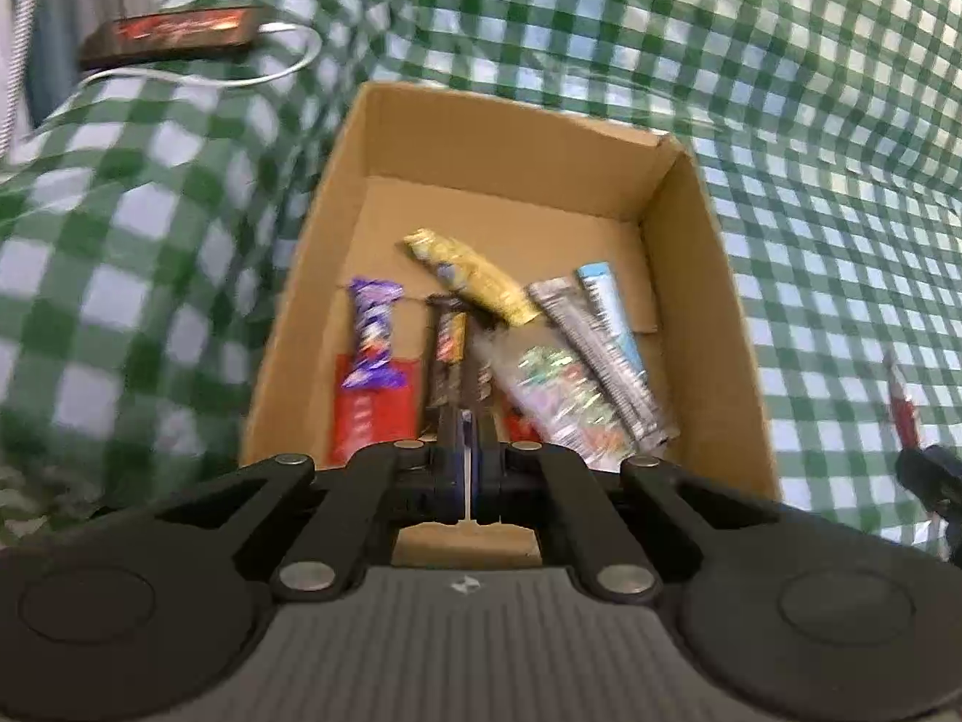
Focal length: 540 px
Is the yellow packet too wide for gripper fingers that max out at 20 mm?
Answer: yes
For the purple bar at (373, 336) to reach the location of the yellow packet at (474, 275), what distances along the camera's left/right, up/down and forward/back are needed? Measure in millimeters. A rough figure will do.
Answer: right by 67 mm, up by 41 mm and forward by 50 mm
